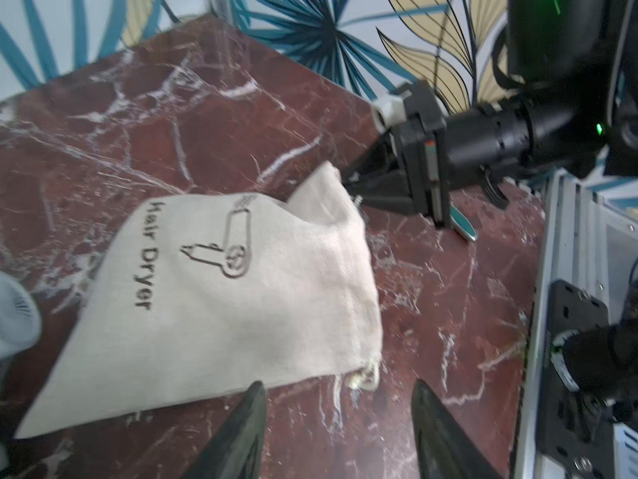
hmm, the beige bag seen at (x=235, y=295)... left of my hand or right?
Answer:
Left
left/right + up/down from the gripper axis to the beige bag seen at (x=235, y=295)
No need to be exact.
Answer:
Left 8 cm / down 4 cm
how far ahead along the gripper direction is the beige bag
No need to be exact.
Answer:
10 cm
